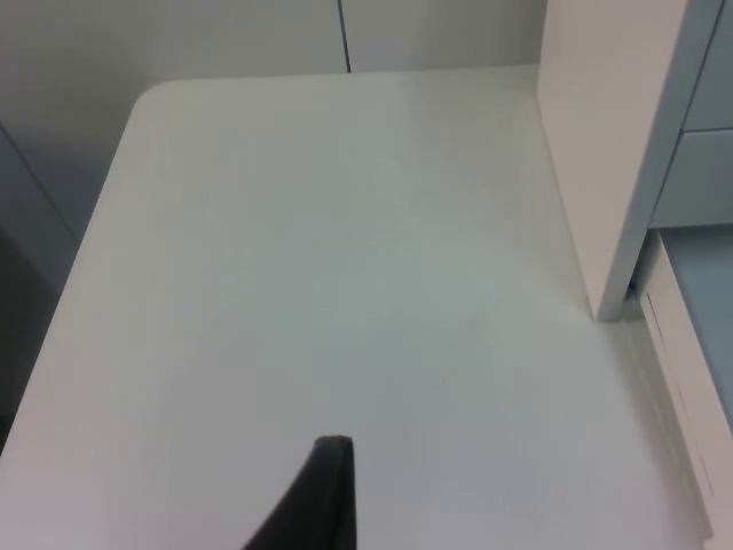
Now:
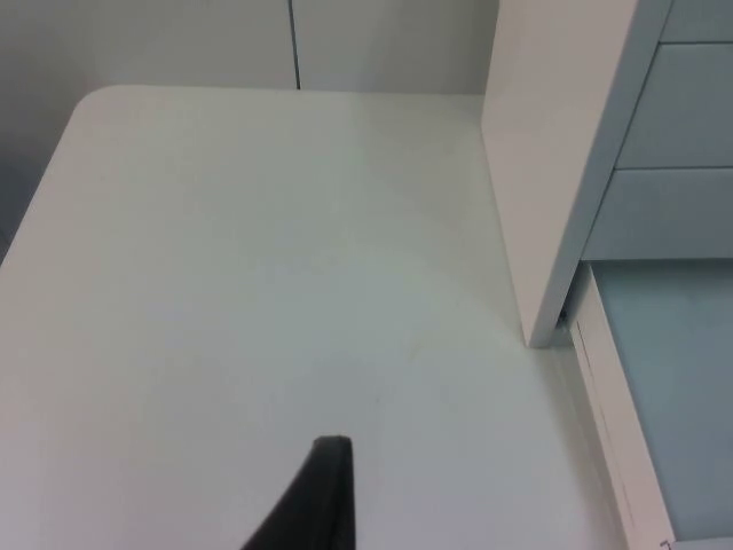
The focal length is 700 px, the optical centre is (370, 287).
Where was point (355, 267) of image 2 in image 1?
[414, 248]
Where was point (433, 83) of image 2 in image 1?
[485, 55]
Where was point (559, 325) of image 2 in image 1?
[628, 297]
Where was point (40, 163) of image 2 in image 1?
[103, 162]
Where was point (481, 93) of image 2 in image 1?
[536, 62]
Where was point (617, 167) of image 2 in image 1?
[685, 130]
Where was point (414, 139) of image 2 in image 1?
[467, 114]
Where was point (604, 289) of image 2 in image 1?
[675, 258]
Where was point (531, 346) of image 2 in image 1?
[599, 320]
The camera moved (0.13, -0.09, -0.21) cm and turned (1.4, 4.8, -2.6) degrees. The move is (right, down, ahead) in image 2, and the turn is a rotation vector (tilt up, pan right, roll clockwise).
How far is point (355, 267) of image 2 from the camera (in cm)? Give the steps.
Same point in image 1: (414, 248)
Lens distortion: small
With the camera's turn undone = (414, 248) rotated by (-1.4, -4.8, 2.6) degrees = (357, 266)
Disparity in x = 357 - 355 = 2 px, too small to triangulate
Depth by eye ≈ 55.7 cm
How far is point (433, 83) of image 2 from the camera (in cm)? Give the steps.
Same point in image 1: (485, 55)
Lens distortion: small
With the camera's turn undone = (485, 55) rotated by (-1.4, -4.8, 2.6) degrees = (435, 80)
Disparity in y = 80 - 83 = -3 px, too small to triangulate
Depth by eye ≈ 68.7 cm
